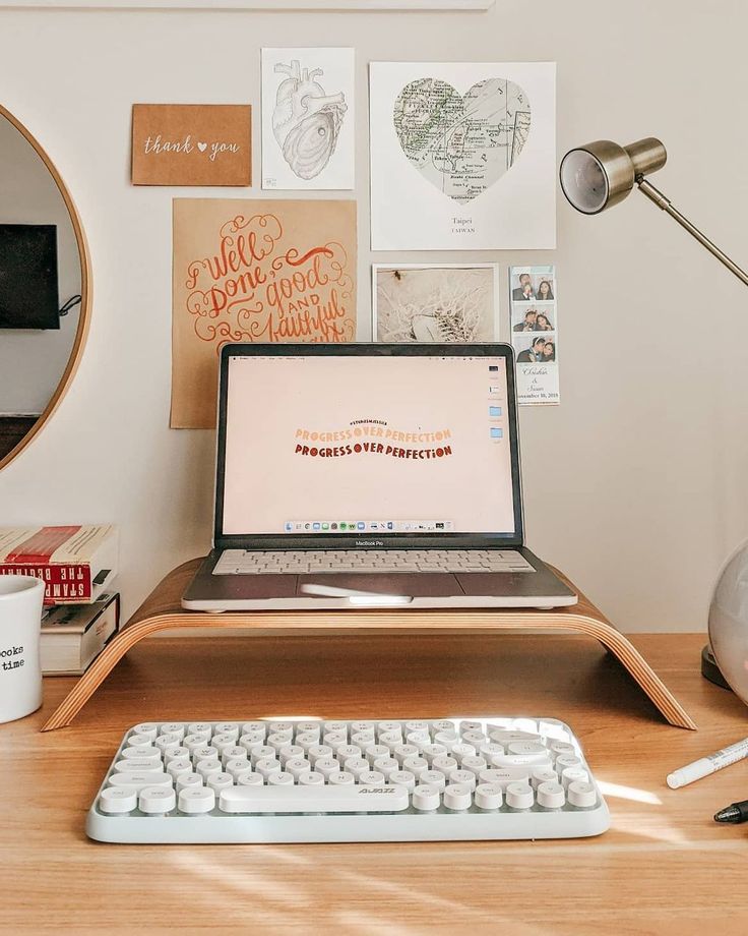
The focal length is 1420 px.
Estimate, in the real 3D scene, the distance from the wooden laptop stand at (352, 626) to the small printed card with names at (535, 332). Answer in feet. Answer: 1.4 feet
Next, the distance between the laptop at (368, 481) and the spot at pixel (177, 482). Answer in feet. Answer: 0.7 feet
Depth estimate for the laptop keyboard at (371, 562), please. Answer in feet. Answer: 4.1 feet
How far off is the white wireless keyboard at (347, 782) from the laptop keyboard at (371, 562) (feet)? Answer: 0.9 feet
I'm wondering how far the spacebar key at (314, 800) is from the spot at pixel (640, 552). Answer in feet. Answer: 1.8 feet
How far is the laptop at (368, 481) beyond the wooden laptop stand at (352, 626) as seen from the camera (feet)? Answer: 0.7 feet
